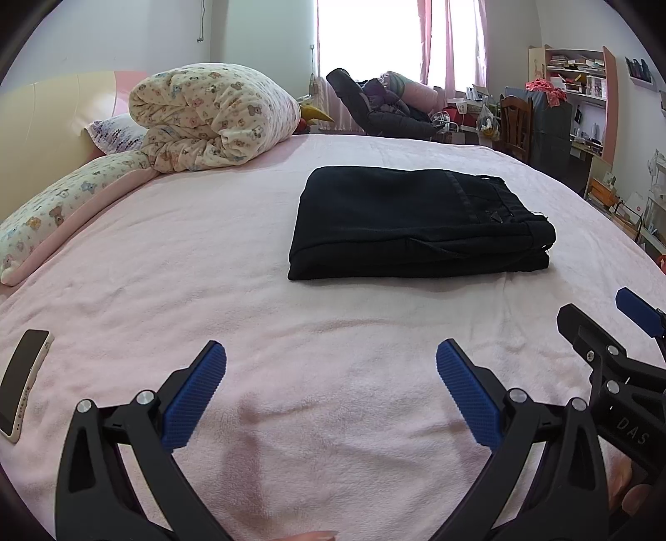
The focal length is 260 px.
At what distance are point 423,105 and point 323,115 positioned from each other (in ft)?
2.663

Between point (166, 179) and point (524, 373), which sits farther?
point (166, 179)

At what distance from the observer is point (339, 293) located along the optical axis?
212 mm

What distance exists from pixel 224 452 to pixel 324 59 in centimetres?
261.8

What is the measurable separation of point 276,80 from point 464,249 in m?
2.502

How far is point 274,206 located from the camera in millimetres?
386

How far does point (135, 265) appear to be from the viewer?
24.9 centimetres

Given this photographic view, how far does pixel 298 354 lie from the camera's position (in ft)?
0.517

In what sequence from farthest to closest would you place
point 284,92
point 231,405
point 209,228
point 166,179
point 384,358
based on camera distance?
point 284,92, point 166,179, point 209,228, point 384,358, point 231,405

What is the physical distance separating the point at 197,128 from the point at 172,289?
2.131 ft

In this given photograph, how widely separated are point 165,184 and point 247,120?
0.897 feet

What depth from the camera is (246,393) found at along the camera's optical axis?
0.129 meters

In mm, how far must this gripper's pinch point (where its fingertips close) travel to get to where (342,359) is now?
32

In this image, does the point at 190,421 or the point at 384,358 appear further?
the point at 384,358

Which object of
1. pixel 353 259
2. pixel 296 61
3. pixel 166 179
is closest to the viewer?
pixel 353 259

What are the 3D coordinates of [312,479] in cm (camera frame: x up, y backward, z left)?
(-9.7, -9.0, 0.9)

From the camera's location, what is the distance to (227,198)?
1.382 feet

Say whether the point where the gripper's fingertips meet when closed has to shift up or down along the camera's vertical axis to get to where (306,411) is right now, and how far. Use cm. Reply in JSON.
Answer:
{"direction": "down", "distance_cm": 4.0}

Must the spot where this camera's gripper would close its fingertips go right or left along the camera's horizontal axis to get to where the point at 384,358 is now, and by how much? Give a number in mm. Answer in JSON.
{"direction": "right", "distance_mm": 34}

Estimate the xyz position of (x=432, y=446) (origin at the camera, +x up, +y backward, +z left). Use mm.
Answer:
(-90, -102, -52)

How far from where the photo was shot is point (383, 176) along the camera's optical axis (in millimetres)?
331

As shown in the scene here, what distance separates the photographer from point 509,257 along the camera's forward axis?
0.228 metres

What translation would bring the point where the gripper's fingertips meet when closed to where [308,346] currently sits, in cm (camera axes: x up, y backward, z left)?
(-1.5, -3.3, 1.5)

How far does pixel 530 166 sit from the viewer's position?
1.378 metres

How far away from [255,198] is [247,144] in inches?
10.68

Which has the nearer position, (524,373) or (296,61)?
(524,373)

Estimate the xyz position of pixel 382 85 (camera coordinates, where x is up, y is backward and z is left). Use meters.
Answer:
(1.186, -1.290, -0.318)
